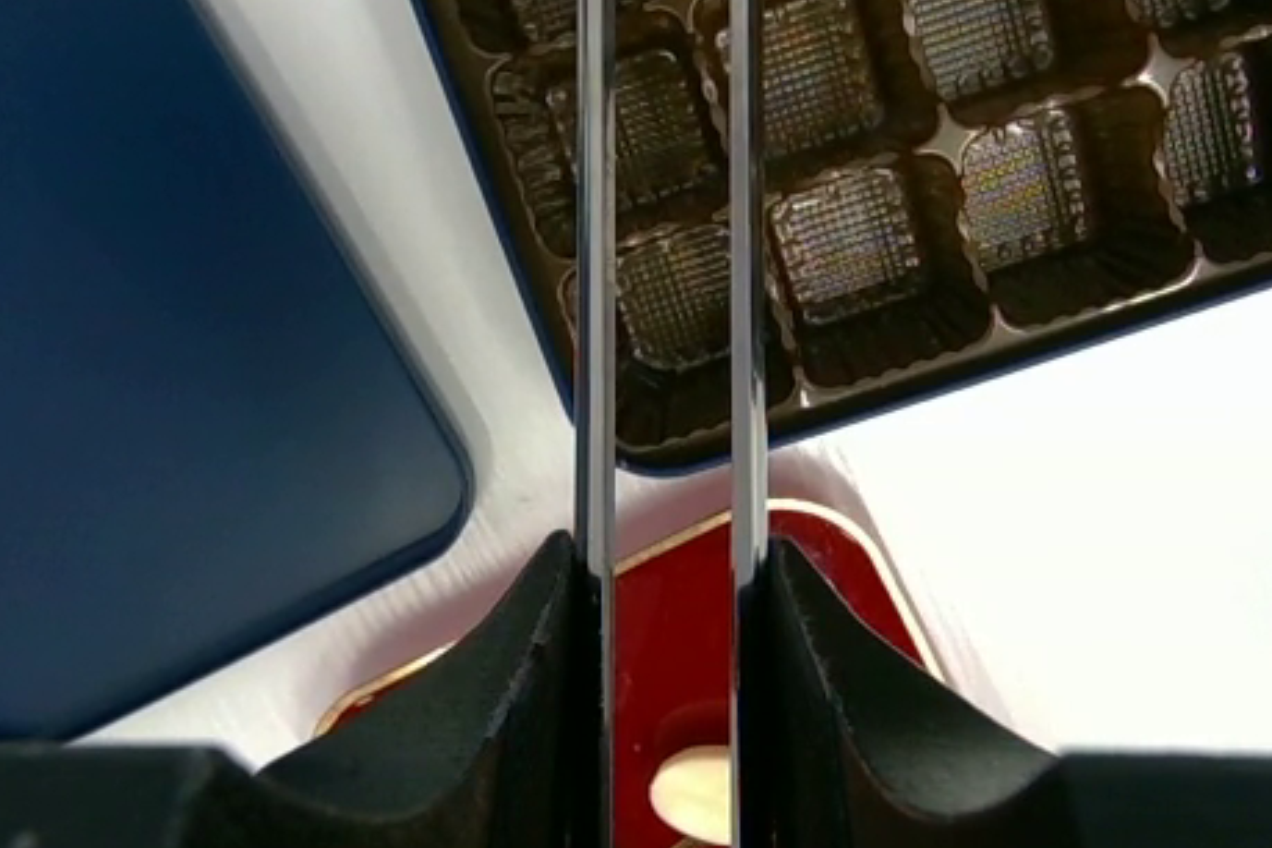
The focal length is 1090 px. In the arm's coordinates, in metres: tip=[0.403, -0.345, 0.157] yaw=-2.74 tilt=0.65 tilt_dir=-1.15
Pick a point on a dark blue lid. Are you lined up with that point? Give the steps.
Dark blue lid: pixel (123, 430)
Spot straight below the gripper: (681, 421)
Error right in the picture ≈ -0.151 m
Error up in the picture ≈ -0.014 m
Picture right, in the arm's axes = (cos(yaw), sin(yaw)) = (cos(-2.74), sin(-2.74)) = (-0.920, -0.391)
Picture up, in the arm's axes = (-sin(yaw), cos(yaw)) = (0.391, -0.920)
Move = error right * picture right + error up * picture up = -0.151 * (-0.920, -0.391) + (-0.014) * (0.391, -0.920) = (0.133, 0.072) m
New position = tip + move = (0.403, -0.345) + (0.133, 0.072) = (0.536, -0.273) m
Length of the move = sqrt(0.133^2 + 0.072^2) = 0.151 m
Lined up (within 0.02 m)? 0.151 >= 0.02, so no
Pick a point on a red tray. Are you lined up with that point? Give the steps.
Red tray: pixel (677, 583)
Spot straight below the gripper: (681, 421)
Error right in the picture ≈ -0.002 m
Error up in the picture ≈ -0.055 m
Picture right, in the arm's axes = (cos(yaw), sin(yaw)) = (cos(-2.74), sin(-2.74)) = (-0.920, -0.391)
Picture up, in the arm's axes = (-sin(yaw), cos(yaw)) = (0.391, -0.920)
Move = error right * picture right + error up * picture up = -0.002 * (-0.920, -0.391) + (-0.055) * (0.391, -0.920) = (-0.020, 0.051) m
New position = tip + move = (0.403, -0.345) + (-0.020, 0.051) = (0.383, -0.294) m
Length of the move = sqrt((-0.020)^2 + 0.051^2) = 0.055 m
Lined up (within 0.02 m)? 0.055 >= 0.02, so no
